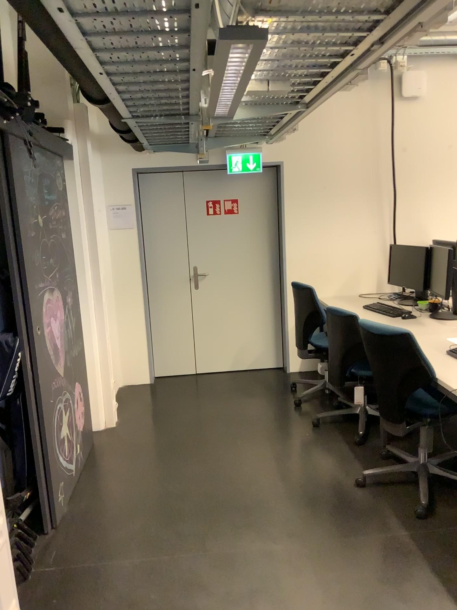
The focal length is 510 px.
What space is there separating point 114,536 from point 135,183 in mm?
3122

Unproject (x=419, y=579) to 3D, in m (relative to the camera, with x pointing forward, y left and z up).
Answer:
(2.17, -0.82, -1.20)

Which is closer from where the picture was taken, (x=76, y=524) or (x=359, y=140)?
(x=76, y=524)

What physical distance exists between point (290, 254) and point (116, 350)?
1837 millimetres

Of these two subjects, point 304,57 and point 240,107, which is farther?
point 240,107

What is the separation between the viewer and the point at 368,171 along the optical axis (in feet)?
15.5

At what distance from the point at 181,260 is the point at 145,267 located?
0.35 metres

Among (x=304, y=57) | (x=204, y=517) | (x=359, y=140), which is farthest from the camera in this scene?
(x=359, y=140)

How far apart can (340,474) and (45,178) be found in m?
2.42

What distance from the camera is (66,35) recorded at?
4.80 ft

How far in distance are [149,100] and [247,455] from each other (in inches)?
88.6

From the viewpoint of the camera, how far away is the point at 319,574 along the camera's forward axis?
7.34 feet

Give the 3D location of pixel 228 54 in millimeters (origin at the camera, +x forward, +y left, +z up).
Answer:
(1689, -3, 811)

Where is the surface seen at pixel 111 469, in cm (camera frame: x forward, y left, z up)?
(324, 74, -109)

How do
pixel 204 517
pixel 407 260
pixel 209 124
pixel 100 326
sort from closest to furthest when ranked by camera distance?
pixel 204 517
pixel 209 124
pixel 100 326
pixel 407 260

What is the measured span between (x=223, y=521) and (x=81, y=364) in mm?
1458

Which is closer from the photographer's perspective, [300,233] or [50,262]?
[50,262]

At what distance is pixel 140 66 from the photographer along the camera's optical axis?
1.78 m

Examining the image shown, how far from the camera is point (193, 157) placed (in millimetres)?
4523

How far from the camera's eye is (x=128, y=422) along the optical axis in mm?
3959

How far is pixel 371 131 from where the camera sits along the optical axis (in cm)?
465

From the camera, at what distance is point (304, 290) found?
13.4 feet

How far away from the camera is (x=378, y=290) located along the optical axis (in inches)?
193
